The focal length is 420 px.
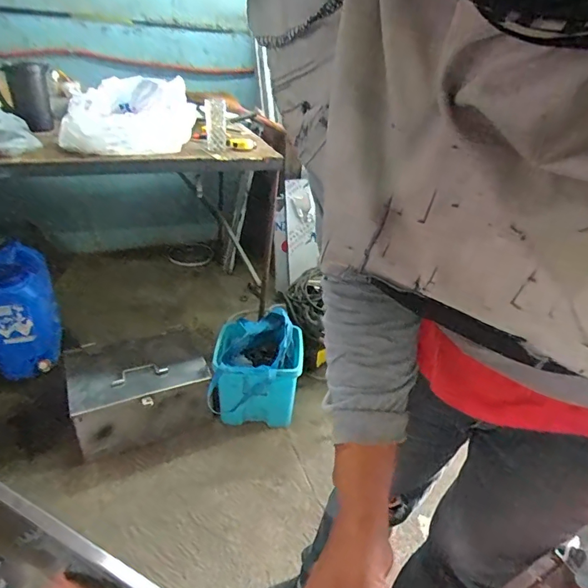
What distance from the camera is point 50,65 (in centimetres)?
138.8

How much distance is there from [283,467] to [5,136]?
3.839 ft

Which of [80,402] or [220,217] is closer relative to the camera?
[80,402]

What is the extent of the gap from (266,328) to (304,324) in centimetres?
16.8

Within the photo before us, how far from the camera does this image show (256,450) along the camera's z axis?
130.6cm

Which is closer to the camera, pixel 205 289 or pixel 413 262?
pixel 413 262

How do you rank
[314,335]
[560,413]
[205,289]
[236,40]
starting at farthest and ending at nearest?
[205,289] > [236,40] > [314,335] > [560,413]

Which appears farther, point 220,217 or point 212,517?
point 220,217

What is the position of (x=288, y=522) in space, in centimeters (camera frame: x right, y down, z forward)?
(-1.5, 63.1, 116.5)

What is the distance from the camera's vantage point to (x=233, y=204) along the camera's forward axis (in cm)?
198.6

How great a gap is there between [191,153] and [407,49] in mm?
1196

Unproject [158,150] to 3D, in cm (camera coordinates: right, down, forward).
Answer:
(-37.4, -39.6, 116.2)

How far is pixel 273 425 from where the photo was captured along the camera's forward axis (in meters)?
1.354

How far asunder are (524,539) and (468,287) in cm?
43.5

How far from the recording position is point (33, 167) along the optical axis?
1.081 meters

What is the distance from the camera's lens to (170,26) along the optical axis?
1673 millimetres

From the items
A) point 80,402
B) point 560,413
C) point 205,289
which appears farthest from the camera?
point 205,289

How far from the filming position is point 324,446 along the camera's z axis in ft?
4.327

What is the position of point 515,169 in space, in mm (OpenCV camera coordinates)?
(90, -50, 171)

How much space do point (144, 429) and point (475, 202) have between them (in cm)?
122.4

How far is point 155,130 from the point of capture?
1.138 m

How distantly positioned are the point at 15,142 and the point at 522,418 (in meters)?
1.251

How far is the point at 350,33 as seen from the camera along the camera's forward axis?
211mm
